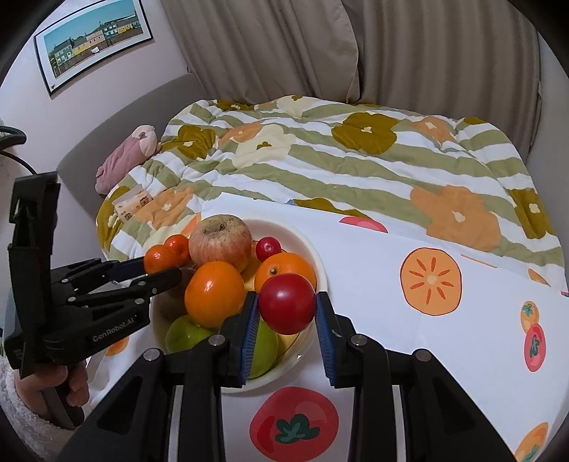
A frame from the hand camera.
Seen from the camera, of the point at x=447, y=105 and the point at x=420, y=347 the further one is the point at x=447, y=105.
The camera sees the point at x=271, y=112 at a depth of 1.068 metres.
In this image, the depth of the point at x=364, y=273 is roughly 0.227 metres.
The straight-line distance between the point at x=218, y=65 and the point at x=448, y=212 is 1.494 metres.
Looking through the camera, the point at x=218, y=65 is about 1.027 metres away.
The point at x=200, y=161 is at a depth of 0.837 metres.
